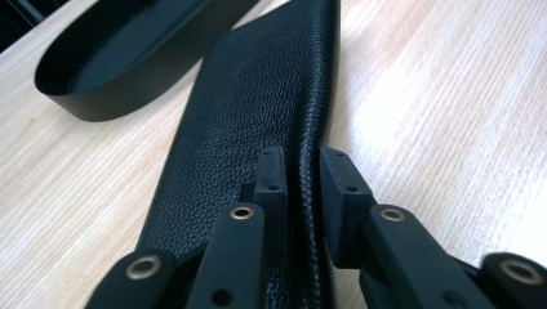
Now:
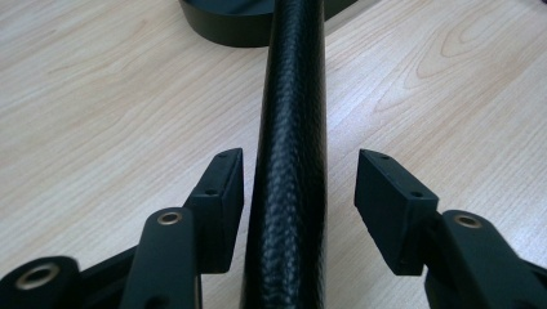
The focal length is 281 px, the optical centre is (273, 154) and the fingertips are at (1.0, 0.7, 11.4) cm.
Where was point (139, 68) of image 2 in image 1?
[19, 170]
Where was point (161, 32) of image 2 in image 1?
[45, 126]
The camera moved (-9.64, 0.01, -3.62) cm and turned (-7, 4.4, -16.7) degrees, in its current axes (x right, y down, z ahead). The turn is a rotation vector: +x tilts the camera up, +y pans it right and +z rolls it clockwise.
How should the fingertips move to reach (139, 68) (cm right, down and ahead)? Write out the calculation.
In image 1: (19, 170)
Lens distortion: small
With the camera's turn undone = (19, 170) rotated by (7, -4.4, 16.7) degrees = (-16, 52)
Parallax in x = -16 - 139 = -155 px
Pixels from centre = -16 - 273 = -289 px
Depth = (focal length * move right - pixels from centre * move ahead) / parallax = (281 * (-9.64) - (-289) * (-3.62)) / (-155) = (-2708.84 - 1046.18) / (-155) = -3755.02 / (-155) = 24.2 cm
Right of the camera = (x - centre x) * depth / focal length = (139 - 273) * 24.2 / 281 = -11.5 cm
Down from the camera = (y - centre y) * depth / focal length = (68 - 154) * 24.2 / 281 = -7.4 cm
Offset = (right, down, depth) - fingertips = (-11.5, -7.4, 24.2) - (1.0, 0.7, 11.4) = (-12.5, -8.1, 12.8) cm
Would closing now pinch that exact spot? no
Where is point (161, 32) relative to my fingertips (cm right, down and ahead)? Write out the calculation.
In image 1: (45, 126)
Lens distortion: small
With the camera's turn undone = (45, 126) rotated by (7, -4.4, 16.7) degrees = (23, 13)
Parallax in x = 23 - 161 = -138 px
Pixels from centre = 23 - 273 = -250 px
Depth = (focal length * move right - pixels from centre * move ahead) / parallax = (281 * (-9.64) - (-250) * (-3.62)) / (-138) = (-2708.84 - 905) / (-138) = -3613.84 / (-138) = 26.2 cm
Right of the camera = (x - centre x) * depth / focal length = (161 - 273) * 26.2 / 281 = -10.4 cm
Down from the camera = (y - centre y) * depth / focal length = (32 - 154) * 26.2 / 281 = -11.4 cm
Offset = (right, down, depth) - fingertips = (-10.4, -11.4, 26.2) - (1.0, 0.7, 11.4) = (-11.4, -12.1, 14.8) cm
Would closing now pinch that exact spot? no
